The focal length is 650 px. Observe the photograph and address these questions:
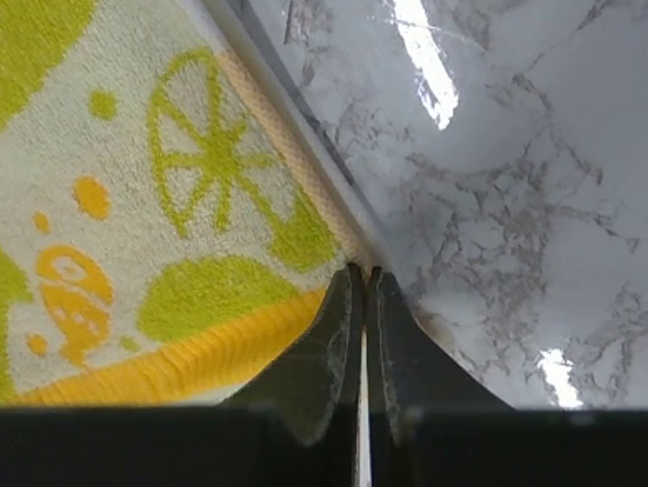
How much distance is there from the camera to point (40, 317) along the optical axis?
218 mm

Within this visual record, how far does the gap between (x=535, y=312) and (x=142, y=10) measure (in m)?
0.108

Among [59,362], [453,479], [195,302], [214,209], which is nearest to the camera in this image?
[453,479]

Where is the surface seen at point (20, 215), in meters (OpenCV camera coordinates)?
(-0.087, -0.008, 0.193)

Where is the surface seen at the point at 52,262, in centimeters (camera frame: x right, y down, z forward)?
(-8.0, 0.5, 19.9)

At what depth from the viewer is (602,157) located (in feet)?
0.383

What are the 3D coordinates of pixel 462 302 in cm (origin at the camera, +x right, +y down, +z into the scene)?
(3.2, 1.3, 14.9)

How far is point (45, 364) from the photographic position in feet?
0.760

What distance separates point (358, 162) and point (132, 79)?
56mm

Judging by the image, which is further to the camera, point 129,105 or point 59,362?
point 59,362

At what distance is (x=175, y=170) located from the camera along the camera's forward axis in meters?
0.160

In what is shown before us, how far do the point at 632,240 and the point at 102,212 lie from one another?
13.2cm

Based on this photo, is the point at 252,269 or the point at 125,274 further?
the point at 125,274

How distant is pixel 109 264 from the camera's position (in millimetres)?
189

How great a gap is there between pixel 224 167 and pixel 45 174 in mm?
58

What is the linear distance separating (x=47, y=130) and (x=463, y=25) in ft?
0.368

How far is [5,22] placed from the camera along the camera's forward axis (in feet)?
0.522

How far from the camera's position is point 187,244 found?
0.171m

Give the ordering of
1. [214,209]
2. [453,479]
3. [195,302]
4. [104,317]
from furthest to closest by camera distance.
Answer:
1. [104,317]
2. [195,302]
3. [214,209]
4. [453,479]

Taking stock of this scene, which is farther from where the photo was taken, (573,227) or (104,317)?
(104,317)

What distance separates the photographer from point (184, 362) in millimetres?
198

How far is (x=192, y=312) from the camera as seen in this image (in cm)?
18.5
